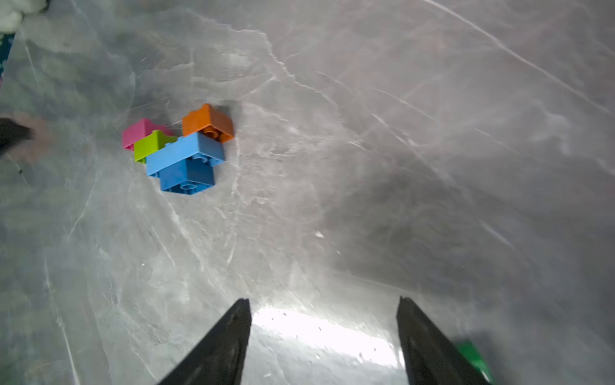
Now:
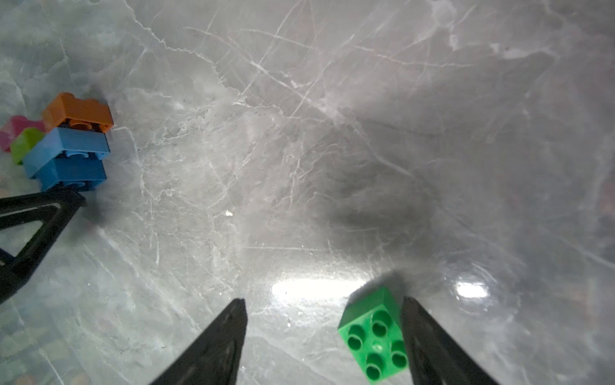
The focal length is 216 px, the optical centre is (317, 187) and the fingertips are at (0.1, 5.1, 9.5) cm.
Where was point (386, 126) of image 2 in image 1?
[493, 199]
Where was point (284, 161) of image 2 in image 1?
[388, 203]
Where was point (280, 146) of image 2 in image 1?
[387, 189]
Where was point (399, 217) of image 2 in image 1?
[494, 281]
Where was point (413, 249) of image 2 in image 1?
[505, 314]
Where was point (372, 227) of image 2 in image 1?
[466, 283]
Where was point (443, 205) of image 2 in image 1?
[541, 281]
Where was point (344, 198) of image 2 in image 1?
[442, 250]
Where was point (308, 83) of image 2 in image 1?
[424, 145]
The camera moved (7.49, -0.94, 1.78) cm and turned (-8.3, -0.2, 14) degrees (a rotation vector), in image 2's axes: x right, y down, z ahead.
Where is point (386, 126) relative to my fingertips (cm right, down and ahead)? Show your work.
In image 1: (493, 199)
Lens distortion: small
Without the rotation = (493, 199) rotated by (8.3, 0.2, -14) degrees = (491, 124)
Disparity in x = 491 − 386 = 105 px
Pixels from centre = 491 − 317 = 174 px
Depth = (focal length × move right − pixels from centre × move ahead) ÷ disparity = (216 × 7.49 − 174 × 1.78) ÷ 105 = (1617.84 − 309.72) ÷ 105 = 1308.12 ÷ 105 = 12.5 cm
Right of the camera ≈ 4.0 cm
Down from the camera ≈ -3.3 cm
Offset = (right, down, depth) − fingertips = (4.0, -3.3, 12.5) − (0.1, 5.1, 9.5) = (3.9, -8.4, 3.0) cm
Between the fingers? no
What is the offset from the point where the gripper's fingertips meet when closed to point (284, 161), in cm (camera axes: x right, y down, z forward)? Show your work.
In image 1: (388, 203)
Lens distortion: small
Without the rotation = (388, 203) rotated by (8.3, 0.2, -14) degrees = (387, 154)
Disparity in x = 387 − 284 = 103 px
Pixels from centre = 387 − 317 = 70 px
Depth = (focal length × move right − pixels from centre × move ahead) ÷ disparity = (216 × 7.49 − 70 × 1.78) ÷ 103 = (1617.84 − 124.6) ÷ 103 = 1493.24 ÷ 103 = 14.5 cm
Right of the camera = (x − centre x) × depth ÷ focal length = (284 − 317) × 14.5 ÷ 216 = -2.2 cm
Down from the camera = (y − centre y) × depth ÷ focal length = (161 − 187) × 14.5 ÷ 216 = -1.7 cm
Offset = (right, down, depth) − fingertips = (-2.2, -1.7, 14.5) − (0.1, 5.1, 9.5) = (-2.3, -6.8, 5.0) cm
Between the fingers? no
